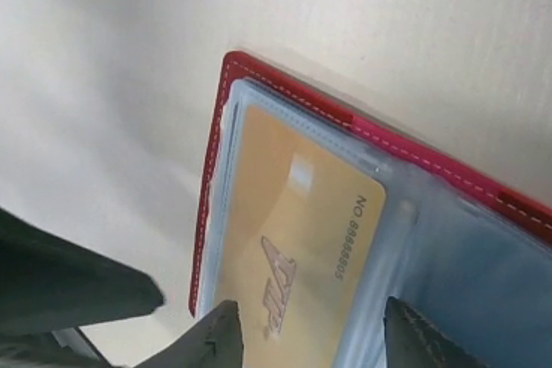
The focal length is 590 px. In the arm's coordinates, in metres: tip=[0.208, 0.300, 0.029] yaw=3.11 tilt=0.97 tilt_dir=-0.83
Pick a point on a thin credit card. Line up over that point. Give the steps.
Thin credit card: at (304, 210)
Going straight down, the gripper lands at: (347, 301)
Offset right in the image ≈ -0.016 m
Offset up in the image ≈ 0.023 m
Image right, in the arm's axes = (cos(yaw), sin(yaw)) = (cos(3.11), sin(3.11)) = (-1.000, 0.032)
Image up, in the arm's axes = (-sin(yaw), cos(yaw)) = (-0.032, -1.000)
Move = offset right * image right + offset up * image up = -0.016 * (-1.000, 0.032) + 0.023 * (-0.032, -1.000) = (0.015, -0.024) m
Target = tip + move = (0.208, 0.300) + (0.015, -0.024) = (0.223, 0.276) m
Distance to move = sqrt(0.015^2 + (-0.024)^2) = 0.028 m
Lined up already (within 0.02 m)? 0.028 >= 0.02, so no
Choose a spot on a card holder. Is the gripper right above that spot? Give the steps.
Card holder: at (536, 296)
Going straight down, the gripper lands at: (347, 301)
Offset right in the image ≈ 0.051 m
Offset up in the image ≈ 0.013 m
Image right, in the arm's axes = (cos(yaw), sin(yaw)) = (cos(3.11), sin(3.11)) = (-1.000, 0.032)
Image up, in the arm's axes = (-sin(yaw), cos(yaw)) = (-0.032, -1.000)
Move = offset right * image right + offset up * image up = 0.051 * (-1.000, 0.032) + 0.013 * (-0.032, -1.000) = (-0.051, -0.011) m
Target = tip + move = (0.208, 0.300) + (-0.051, -0.011) = (0.157, 0.289) m
Distance to move = sqrt((-0.051)^2 + (-0.011)^2) = 0.052 m
Lined up (within 0.02 m)? 0.052 >= 0.02, so no
